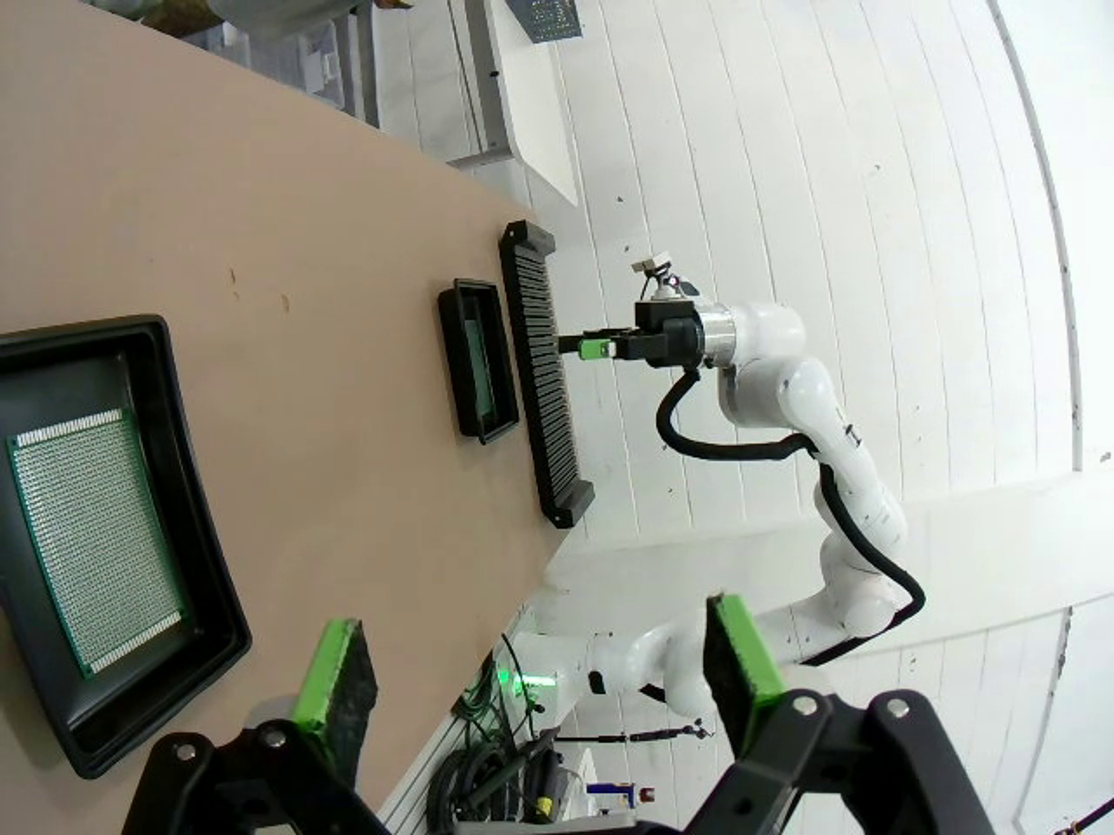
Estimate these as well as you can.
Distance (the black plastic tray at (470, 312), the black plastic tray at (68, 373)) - 55.2 centimeters
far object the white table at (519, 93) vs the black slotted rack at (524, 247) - The white table
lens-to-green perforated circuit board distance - 24.7 centimeters
